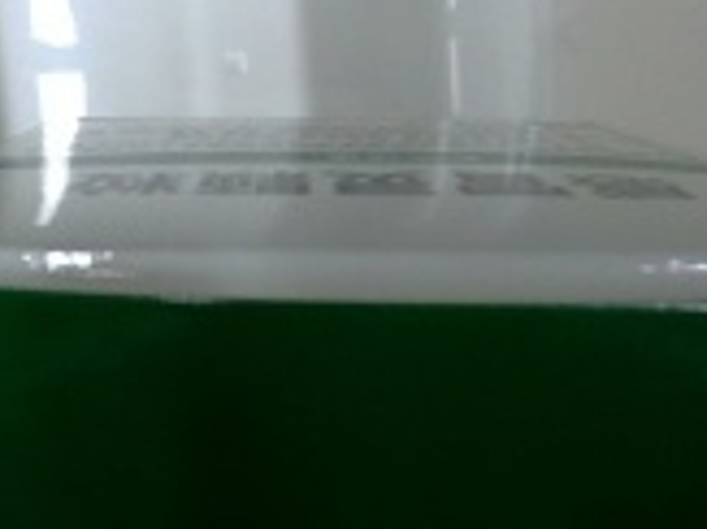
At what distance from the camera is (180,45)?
223 millimetres

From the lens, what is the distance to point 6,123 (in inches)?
8.69

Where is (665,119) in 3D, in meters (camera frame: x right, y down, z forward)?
(0.078, -0.037, 0.244)

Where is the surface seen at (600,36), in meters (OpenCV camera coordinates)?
(0.061, -0.057, 0.237)

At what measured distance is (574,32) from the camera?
0.775ft

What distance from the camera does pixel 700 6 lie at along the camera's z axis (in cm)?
23.9

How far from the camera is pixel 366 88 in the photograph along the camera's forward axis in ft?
0.76

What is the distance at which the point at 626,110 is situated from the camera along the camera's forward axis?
0.24 metres

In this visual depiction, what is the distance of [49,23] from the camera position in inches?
8.58

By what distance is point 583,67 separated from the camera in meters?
0.24

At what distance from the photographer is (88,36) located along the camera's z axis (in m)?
0.22

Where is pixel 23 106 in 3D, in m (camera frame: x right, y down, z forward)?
(-0.080, -0.038, 0.221)
